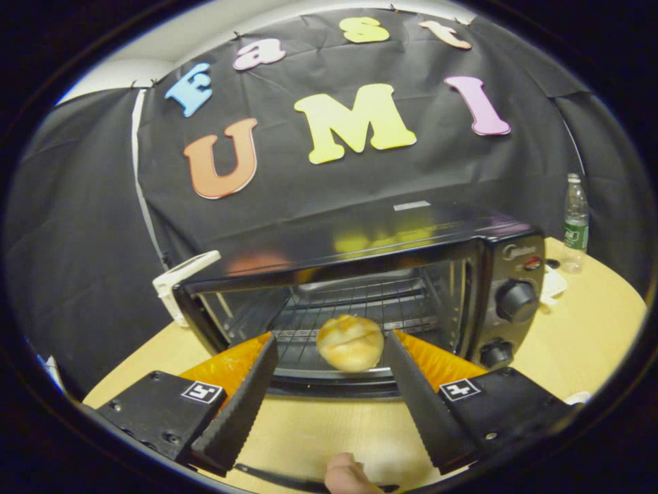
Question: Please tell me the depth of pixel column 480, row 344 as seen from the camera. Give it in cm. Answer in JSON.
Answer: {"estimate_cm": 15.5}

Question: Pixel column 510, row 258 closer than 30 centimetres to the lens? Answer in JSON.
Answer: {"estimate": true}

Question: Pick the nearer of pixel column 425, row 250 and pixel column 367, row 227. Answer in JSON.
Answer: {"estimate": "pixel column 425, row 250"}

